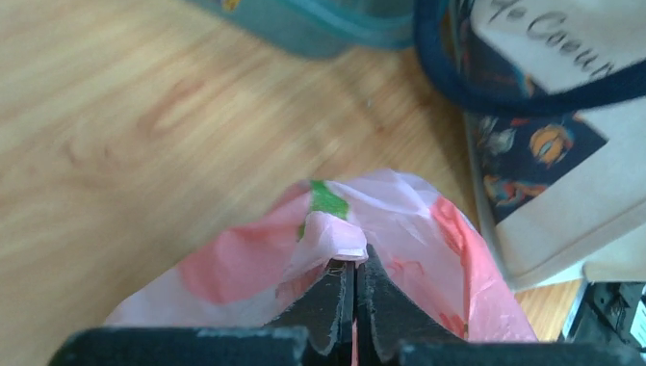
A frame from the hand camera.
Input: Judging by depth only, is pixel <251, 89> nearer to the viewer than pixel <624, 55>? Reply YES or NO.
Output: NO.
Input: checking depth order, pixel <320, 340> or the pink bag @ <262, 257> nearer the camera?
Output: pixel <320, 340>
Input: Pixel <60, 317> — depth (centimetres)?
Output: 21.6
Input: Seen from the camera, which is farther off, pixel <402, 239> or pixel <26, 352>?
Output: pixel <26, 352>
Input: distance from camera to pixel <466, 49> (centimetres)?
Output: 28.0
